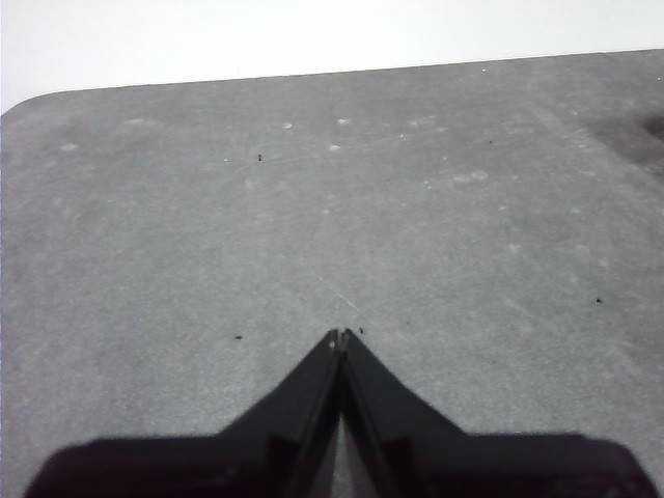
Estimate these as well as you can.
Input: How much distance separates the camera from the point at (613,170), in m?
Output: I'd say 0.422 m.
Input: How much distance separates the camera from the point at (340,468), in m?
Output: I'd say 0.210 m.
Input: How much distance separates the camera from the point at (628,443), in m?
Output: I'd say 0.214 m.
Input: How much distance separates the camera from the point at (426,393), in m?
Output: I'd say 0.240 m.
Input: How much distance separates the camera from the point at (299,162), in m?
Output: I'd say 0.465 m.
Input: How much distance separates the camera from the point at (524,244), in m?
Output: I'd say 0.339 m.
